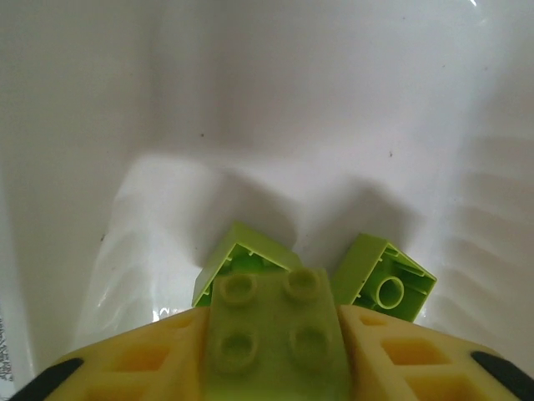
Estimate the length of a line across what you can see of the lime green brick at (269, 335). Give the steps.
Physical size ≈ 3.2 cm
Opposite edges: (207, 335), (341, 335)
Size in the image = 341 − 207 = 134 px
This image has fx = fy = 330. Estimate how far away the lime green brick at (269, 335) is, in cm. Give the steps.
Distance from the camera = focal length × physical size ÷ size in the image = 330 × 3.2 ÷ 134 = 7.9 cm
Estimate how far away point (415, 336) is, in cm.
7.1
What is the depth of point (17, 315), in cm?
6.9
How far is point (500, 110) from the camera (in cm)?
12.7
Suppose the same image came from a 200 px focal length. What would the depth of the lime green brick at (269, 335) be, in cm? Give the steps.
Distance from the camera = focal length × physical size ÷ size in the image = 200 × 3.2 ÷ 134 = 4.8 cm
